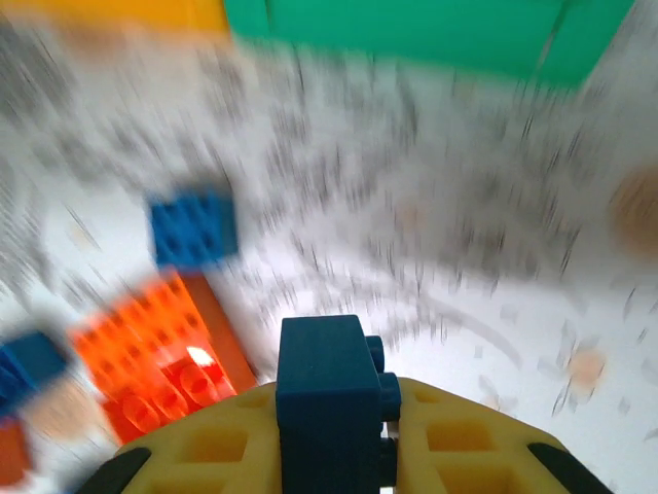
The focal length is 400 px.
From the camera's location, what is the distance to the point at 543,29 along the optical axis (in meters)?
0.12

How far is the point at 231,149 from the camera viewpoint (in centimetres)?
18.0

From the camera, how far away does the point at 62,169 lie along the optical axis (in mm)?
197

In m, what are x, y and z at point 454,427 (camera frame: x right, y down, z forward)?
(0.022, 0.032, 0.071)

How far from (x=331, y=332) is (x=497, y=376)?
0.352 ft

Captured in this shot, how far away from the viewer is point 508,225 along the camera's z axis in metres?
0.16

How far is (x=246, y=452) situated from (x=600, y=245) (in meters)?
0.15

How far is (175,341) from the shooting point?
0.561ft

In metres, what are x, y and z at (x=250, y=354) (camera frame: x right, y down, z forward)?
(-0.038, 0.050, 0.186)

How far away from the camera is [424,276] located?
0.555 feet

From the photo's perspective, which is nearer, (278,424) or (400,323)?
(278,424)

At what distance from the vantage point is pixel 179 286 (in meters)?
0.17

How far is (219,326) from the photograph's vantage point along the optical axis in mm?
178

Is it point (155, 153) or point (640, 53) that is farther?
point (155, 153)

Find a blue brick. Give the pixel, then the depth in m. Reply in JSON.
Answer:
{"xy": [321, 376], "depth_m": 0.073}

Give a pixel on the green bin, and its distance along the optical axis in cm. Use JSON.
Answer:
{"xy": [432, 36], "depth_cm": 12.7}

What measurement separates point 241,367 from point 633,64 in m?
0.20

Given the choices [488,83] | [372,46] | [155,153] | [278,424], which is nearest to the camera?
[278,424]

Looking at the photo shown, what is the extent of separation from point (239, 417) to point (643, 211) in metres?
0.16
